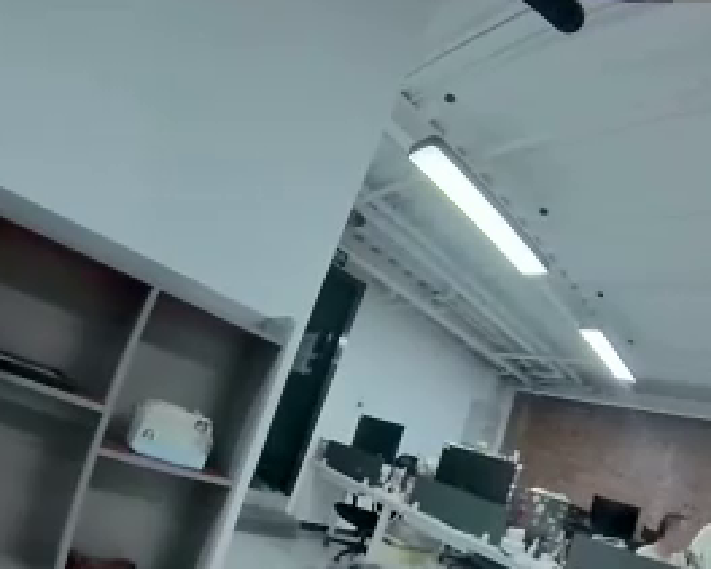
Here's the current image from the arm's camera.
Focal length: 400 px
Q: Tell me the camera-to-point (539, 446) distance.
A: 15.1 feet.
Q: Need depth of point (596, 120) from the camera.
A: 6.0 feet.
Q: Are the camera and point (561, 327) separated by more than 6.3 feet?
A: Yes.
